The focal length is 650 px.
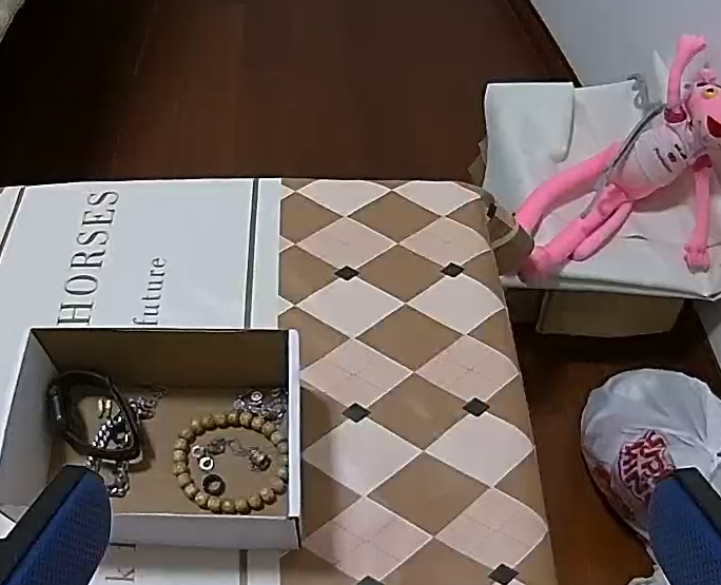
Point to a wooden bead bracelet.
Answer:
[229,460]

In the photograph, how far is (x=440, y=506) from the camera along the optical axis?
0.404 m

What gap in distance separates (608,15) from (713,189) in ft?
1.638

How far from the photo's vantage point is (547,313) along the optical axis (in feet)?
2.988

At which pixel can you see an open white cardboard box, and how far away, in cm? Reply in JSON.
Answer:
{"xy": [11, 412], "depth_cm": 34.9}

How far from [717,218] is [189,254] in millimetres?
742

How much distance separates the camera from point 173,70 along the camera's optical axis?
4.680 ft

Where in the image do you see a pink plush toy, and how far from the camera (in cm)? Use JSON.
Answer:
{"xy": [638, 171], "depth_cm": 89.0}

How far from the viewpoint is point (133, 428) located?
40.5 centimetres

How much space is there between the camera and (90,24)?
1.549 meters

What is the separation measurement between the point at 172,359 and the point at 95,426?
0.077 meters

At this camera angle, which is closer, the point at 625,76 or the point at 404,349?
the point at 404,349

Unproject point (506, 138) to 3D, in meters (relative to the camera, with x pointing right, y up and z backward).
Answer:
(0.236, 0.250, -1.019)

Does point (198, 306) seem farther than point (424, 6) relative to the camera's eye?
No

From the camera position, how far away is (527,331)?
1.021 m

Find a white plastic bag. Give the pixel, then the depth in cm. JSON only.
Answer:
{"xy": [668, 451], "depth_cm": 69.9}

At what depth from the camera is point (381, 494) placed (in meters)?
0.408

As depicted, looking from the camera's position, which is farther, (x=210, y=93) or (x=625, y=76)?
(x=210, y=93)

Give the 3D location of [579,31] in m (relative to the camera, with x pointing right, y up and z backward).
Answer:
(0.483, 0.580, -1.305)

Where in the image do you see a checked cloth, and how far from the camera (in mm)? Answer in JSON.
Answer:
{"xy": [415, 412], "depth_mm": 445}

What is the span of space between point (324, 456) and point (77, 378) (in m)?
0.179

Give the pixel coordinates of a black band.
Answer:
[88,405]

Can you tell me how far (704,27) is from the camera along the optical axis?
0.843 meters
